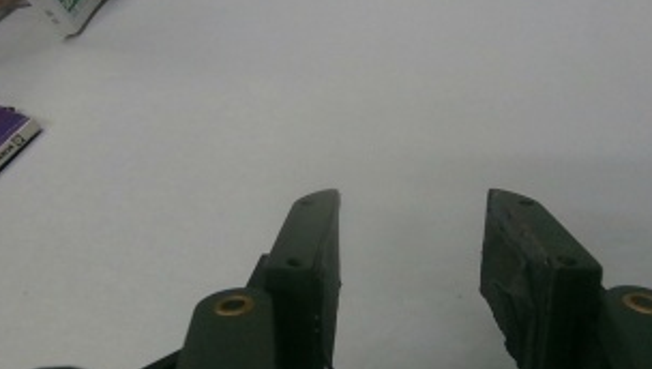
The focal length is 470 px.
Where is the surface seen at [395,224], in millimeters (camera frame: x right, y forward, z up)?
(23, 153, -13)

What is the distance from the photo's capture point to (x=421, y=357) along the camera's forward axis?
4.88 inches

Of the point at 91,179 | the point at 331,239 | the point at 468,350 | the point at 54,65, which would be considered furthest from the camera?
the point at 54,65

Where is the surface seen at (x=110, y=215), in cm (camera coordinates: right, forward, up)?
(-9.2, 20.9, -1.3)

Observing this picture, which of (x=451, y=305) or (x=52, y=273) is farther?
(x=52, y=273)

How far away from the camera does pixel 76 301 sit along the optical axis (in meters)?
0.184

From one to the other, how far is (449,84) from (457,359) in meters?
0.109

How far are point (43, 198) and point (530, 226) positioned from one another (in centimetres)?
23.1

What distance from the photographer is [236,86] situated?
9.31 inches

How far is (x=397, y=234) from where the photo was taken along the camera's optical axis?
5.93 inches

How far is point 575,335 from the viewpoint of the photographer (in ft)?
0.224

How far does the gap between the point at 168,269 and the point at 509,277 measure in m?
0.132

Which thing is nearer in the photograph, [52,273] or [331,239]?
[331,239]

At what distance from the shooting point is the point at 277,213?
17.5cm

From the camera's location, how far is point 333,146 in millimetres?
186

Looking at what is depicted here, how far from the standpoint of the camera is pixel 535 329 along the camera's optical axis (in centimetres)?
7.3

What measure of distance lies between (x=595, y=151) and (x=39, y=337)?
206 mm

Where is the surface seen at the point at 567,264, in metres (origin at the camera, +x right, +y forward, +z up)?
(0.037, 0.067, -0.012)

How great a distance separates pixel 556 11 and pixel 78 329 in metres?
0.224

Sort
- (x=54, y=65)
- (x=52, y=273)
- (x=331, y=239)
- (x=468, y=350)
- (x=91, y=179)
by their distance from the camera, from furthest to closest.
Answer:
1. (x=54, y=65)
2. (x=91, y=179)
3. (x=52, y=273)
4. (x=468, y=350)
5. (x=331, y=239)

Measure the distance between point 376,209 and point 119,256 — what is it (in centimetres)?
10.5

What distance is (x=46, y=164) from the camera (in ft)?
0.833

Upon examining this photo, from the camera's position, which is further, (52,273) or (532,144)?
(52,273)
